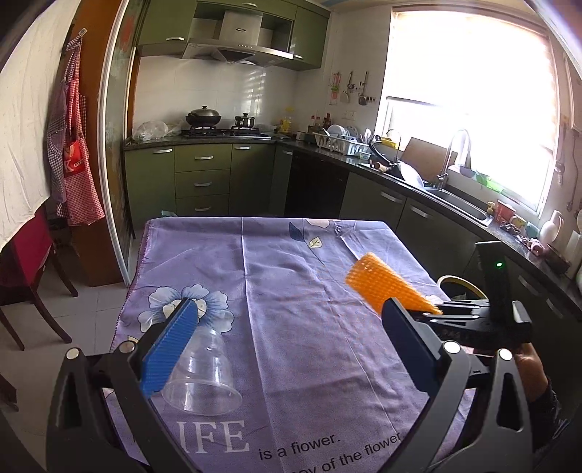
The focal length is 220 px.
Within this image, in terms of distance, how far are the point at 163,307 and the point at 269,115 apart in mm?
2357

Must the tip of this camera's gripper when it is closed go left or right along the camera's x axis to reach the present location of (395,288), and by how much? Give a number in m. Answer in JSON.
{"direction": "right", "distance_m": 0.128}

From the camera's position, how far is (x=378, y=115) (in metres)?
1.514

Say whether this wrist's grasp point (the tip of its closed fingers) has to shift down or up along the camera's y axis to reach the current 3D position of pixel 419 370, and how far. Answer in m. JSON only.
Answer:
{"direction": "down", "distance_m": 0.017}

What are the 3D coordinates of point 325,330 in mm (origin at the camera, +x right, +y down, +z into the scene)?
(53, 133, 300)

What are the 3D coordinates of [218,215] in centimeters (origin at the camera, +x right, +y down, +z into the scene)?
(-61.2, -19.9, 186.1)

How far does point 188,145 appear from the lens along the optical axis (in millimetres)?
1464

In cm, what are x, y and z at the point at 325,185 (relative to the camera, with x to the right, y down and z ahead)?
(23.8, -34.5, 140.9)

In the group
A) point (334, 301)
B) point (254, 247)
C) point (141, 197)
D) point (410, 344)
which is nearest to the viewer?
point (410, 344)

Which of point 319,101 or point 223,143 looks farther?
point 319,101

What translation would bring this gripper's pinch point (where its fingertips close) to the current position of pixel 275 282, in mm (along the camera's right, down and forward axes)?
(-23, 41, 248)

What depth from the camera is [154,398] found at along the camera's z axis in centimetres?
16.6

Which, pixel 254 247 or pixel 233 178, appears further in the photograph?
pixel 233 178

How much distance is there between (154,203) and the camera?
1515mm

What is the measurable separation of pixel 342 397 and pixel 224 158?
177.5 centimetres

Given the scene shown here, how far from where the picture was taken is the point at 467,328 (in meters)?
0.146

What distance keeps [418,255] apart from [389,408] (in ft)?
2.900

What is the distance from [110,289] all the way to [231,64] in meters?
2.195

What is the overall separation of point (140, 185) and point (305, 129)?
164.4cm

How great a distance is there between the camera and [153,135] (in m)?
1.435

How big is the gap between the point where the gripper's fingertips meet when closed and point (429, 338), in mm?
83

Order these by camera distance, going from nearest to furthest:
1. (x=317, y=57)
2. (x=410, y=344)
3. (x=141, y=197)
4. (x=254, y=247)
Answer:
(x=410, y=344) < (x=254, y=247) < (x=141, y=197) < (x=317, y=57)

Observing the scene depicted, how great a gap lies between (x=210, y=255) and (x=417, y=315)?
14.33 inches

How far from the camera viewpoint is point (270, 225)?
20.47 inches

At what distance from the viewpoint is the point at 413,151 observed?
1.321 metres

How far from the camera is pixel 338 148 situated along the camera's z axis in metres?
1.567

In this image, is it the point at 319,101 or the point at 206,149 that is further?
the point at 319,101
